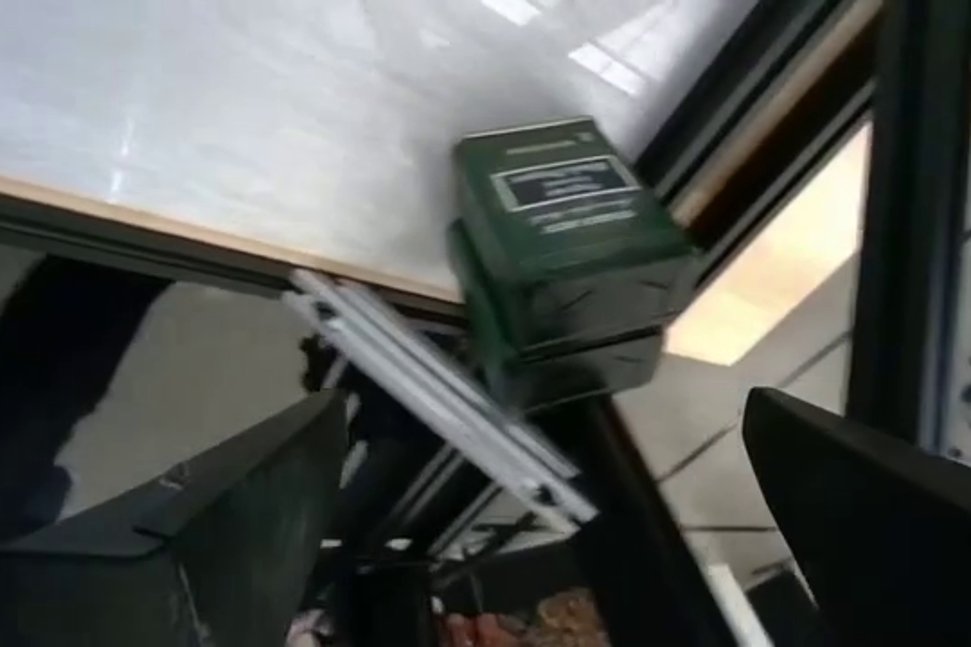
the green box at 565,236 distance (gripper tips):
100 mm
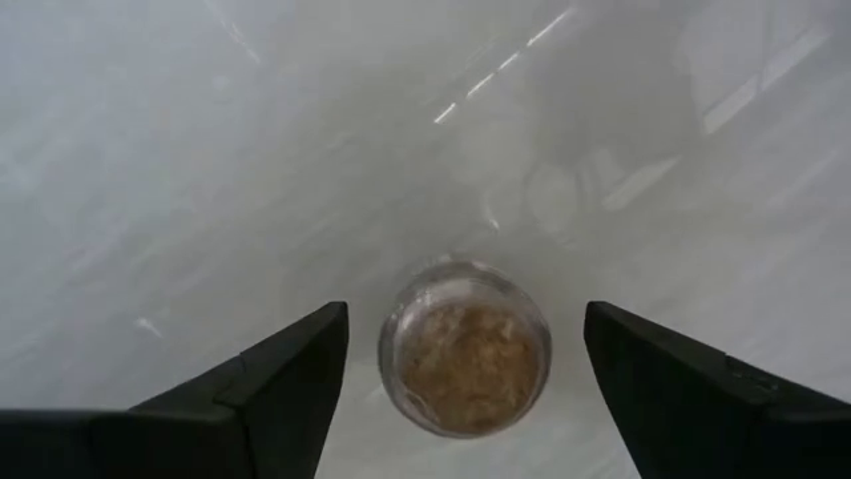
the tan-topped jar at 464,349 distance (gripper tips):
16 mm
